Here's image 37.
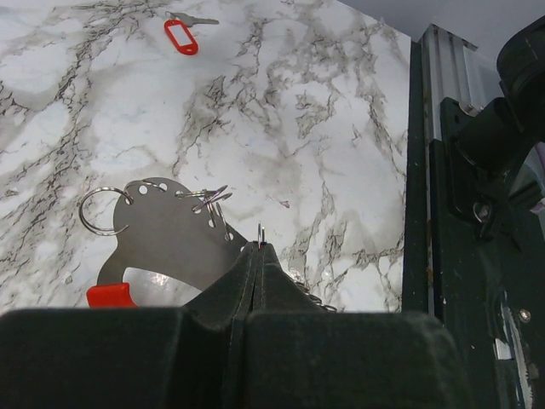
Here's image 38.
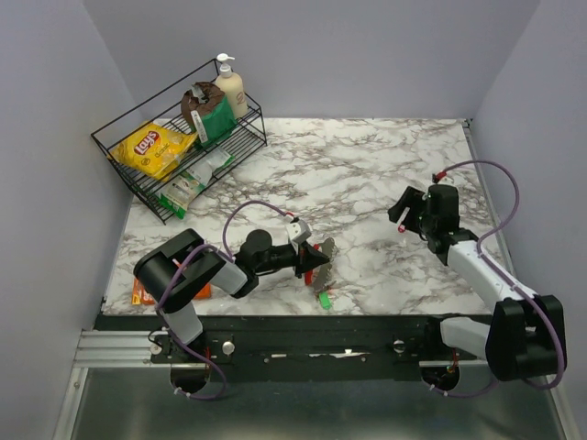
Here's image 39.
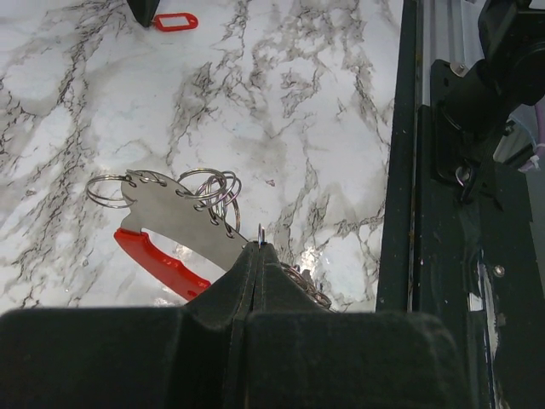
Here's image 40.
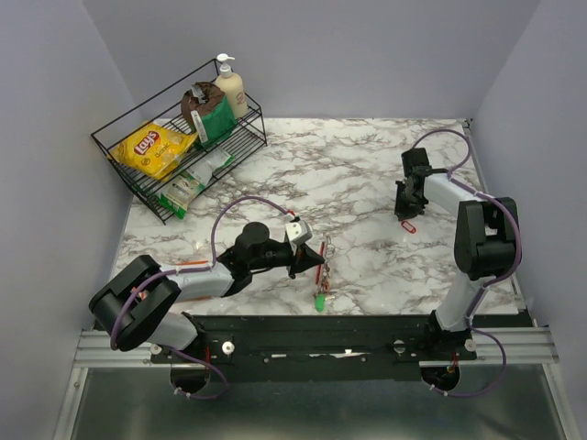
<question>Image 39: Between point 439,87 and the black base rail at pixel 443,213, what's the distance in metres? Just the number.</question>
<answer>0.182</answer>
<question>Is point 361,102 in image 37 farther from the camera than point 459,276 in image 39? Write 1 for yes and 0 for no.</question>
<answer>1</answer>
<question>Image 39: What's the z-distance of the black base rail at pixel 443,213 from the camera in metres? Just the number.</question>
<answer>0.324</answer>
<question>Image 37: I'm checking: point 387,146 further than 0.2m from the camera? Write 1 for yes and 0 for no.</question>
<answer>1</answer>
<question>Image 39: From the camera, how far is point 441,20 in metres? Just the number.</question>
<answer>0.503</answer>
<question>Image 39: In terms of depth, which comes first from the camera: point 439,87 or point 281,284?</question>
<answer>point 281,284</answer>
